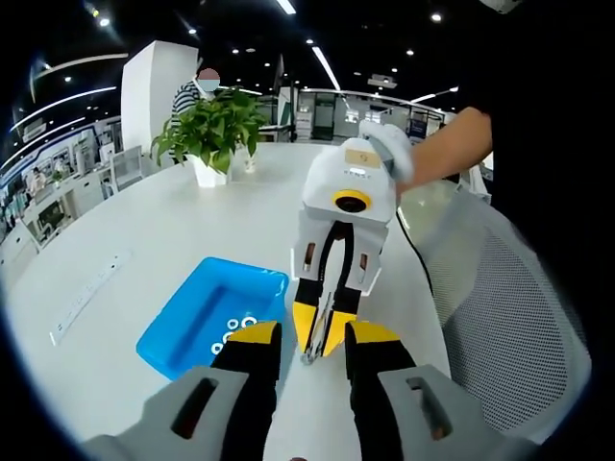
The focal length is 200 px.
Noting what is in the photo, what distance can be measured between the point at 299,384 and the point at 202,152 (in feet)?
1.91

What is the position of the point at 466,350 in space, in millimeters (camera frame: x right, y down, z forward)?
(208, 159, 175)

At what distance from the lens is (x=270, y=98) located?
14.957 ft

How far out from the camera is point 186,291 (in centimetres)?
20.4

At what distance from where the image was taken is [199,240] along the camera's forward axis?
0.37 m

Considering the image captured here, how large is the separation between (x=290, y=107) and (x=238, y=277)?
185.6cm

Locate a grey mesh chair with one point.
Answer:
(508, 287)

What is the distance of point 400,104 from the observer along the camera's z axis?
15.583 ft

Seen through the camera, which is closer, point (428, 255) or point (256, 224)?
point (428, 255)

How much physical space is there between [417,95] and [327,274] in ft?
21.23

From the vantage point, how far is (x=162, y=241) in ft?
1.15

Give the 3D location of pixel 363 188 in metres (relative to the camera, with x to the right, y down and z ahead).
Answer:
(0.035, -0.028, 0.129)

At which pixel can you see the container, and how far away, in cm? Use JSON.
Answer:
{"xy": [183, 322], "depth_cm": 19.1}

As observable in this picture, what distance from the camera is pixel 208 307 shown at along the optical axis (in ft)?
0.76

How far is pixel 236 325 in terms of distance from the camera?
0.710 ft

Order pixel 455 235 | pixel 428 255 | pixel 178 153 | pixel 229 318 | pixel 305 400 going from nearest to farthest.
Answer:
pixel 305 400 → pixel 229 318 → pixel 455 235 → pixel 428 255 → pixel 178 153

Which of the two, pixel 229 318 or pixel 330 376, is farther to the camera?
pixel 229 318

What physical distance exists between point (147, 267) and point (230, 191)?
0.38 meters

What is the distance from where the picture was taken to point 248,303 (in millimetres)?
251
